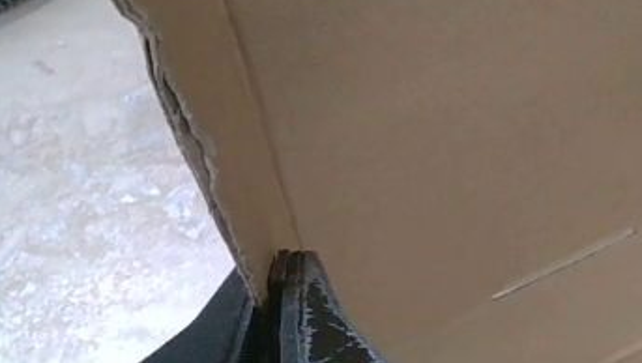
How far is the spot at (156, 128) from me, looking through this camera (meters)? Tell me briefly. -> Somewhere near 0.389 m.
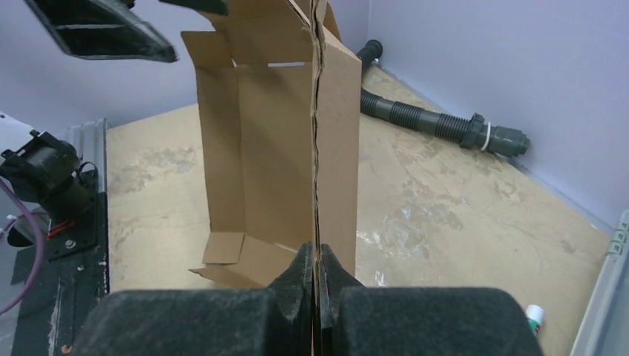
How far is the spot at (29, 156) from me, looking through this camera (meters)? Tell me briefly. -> Somewhere near 0.455 m.
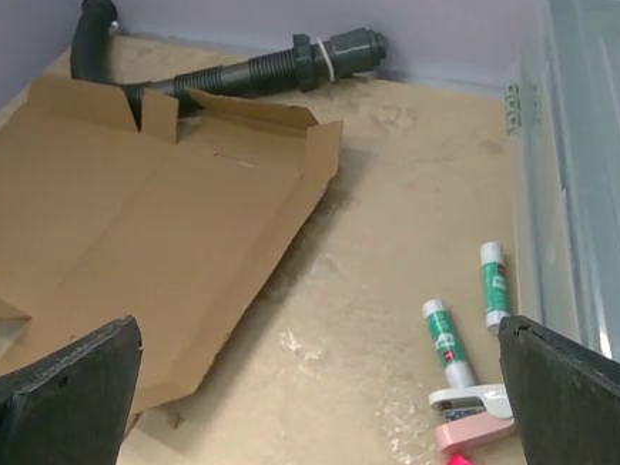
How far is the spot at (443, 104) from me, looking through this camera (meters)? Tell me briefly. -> Somewhere near 0.690 m.
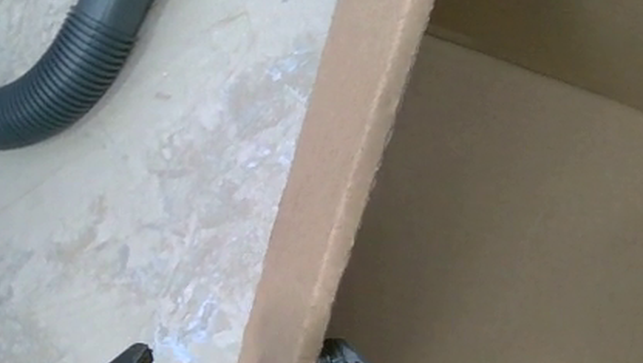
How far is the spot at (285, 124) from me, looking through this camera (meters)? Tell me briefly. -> Somewhere near 0.401 m.
